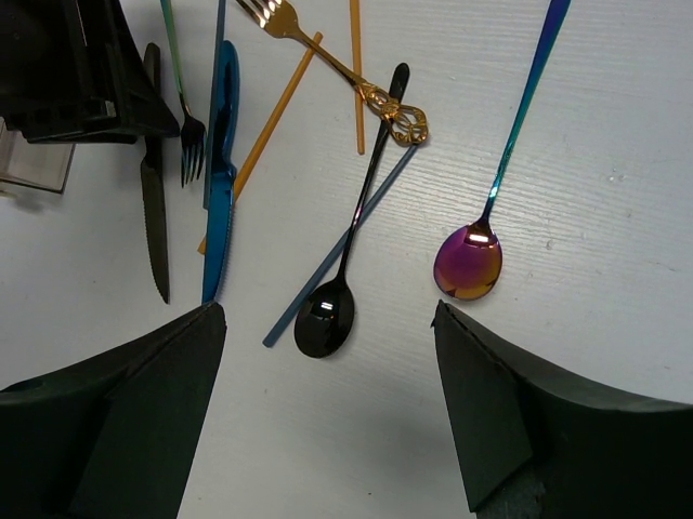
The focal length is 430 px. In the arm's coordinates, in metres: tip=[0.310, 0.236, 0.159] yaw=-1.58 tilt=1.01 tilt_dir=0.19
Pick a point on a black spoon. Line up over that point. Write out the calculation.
Black spoon: pixel (323, 324)
Going straight down, the gripper lands at: (401, 310)
Error right in the picture: about -0.048 m
Error up in the picture: about -0.010 m
Picture right, in the arm's axes = (cos(yaw), sin(yaw)) = (cos(-1.58), sin(-1.58)) = (-0.009, -1.000)
Picture up, in the arm's axes = (-sin(yaw), cos(yaw)) = (1.000, -0.009)
Move = error right * picture right + error up * picture up = -0.048 * (-0.009, -1.000) + (-0.010) * (1.000, -0.009) = (-0.010, 0.048) m
Target = tip + move = (0.310, 0.236) + (-0.010, 0.048) = (0.300, 0.284) m
Distance to move = sqrt((-0.010)^2 + 0.048^2) = 0.049 m
Lined up before the move (within 0.02 m)? 0.049 >= 0.02, so no
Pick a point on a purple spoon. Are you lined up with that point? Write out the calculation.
Purple spoon: pixel (468, 265)
Going straight down, the gripper lands at: (401, 310)
Error right in the picture: about 0.045 m
Error up in the picture: about 0.027 m
Picture right, in the arm's axes = (cos(yaw), sin(yaw)) = (cos(-1.58), sin(-1.58)) = (-0.009, -1.000)
Picture up, in the arm's axes = (-sin(yaw), cos(yaw)) = (1.000, -0.009)
Move = error right * picture right + error up * picture up = 0.045 * (-0.009, -1.000) + 0.027 * (1.000, -0.009) = (0.027, -0.045) m
Target = tip + move = (0.310, 0.236) + (0.027, -0.045) = (0.337, 0.191) m
Distance to move = sqrt(0.027^2 + (-0.045)^2) = 0.052 m
Lined up (within 0.02 m)? 0.052 >= 0.02, so no
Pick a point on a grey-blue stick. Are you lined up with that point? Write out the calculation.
Grey-blue stick: pixel (336, 253)
Going straight down, the gripper lands at: (401, 310)
Error right in the picture: about -0.045 m
Error up in the picture: about 0.040 m
Picture right, in the arm's axes = (cos(yaw), sin(yaw)) = (cos(-1.58), sin(-1.58)) = (-0.009, -1.000)
Picture up, in the arm's axes = (-sin(yaw), cos(yaw)) = (1.000, -0.009)
Move = error right * picture right + error up * picture up = -0.045 * (-0.009, -1.000) + 0.040 * (1.000, -0.009) = (0.040, 0.045) m
Target = tip + move = (0.310, 0.236) + (0.040, 0.045) = (0.350, 0.281) m
Distance to move = sqrt(0.040^2 + 0.045^2) = 0.060 m
Lined up (within 0.02 m)? 0.060 >= 0.02, so no
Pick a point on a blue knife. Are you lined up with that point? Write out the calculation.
Blue knife: pixel (224, 103)
Going straight down, the gripper lands at: (401, 310)
Error right in the picture: about -0.137 m
Error up in the picture: about 0.160 m
Picture right, in the arm's axes = (cos(yaw), sin(yaw)) = (cos(-1.58), sin(-1.58)) = (-0.009, -1.000)
Picture up, in the arm's axes = (-sin(yaw), cos(yaw)) = (1.000, -0.009)
Move = error right * picture right + error up * picture up = -0.137 * (-0.009, -1.000) + 0.160 * (1.000, -0.009) = (0.161, 0.136) m
Target = tip + move = (0.310, 0.236) + (0.161, 0.136) = (0.471, 0.372) m
Distance to move = sqrt(0.161^2 + 0.136^2) = 0.211 m
Lined up (within 0.02 m)? 0.211 >= 0.02, so no
